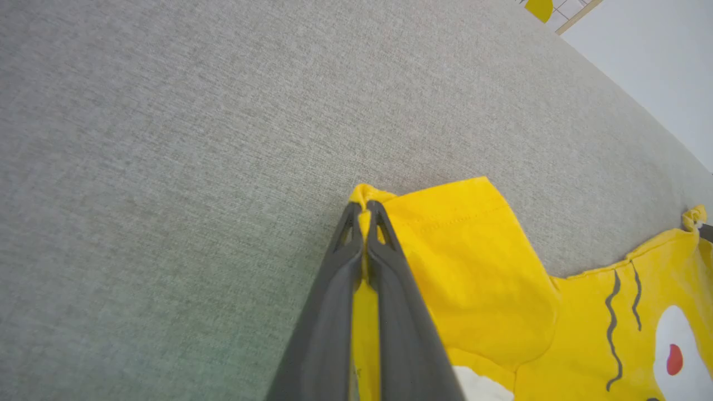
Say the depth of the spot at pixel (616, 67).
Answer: 89.8 centimetres
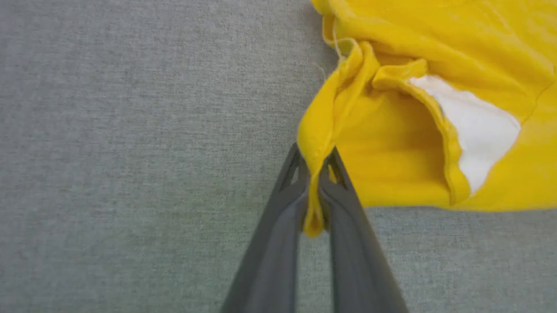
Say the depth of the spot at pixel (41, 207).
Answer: 12.5 centimetres
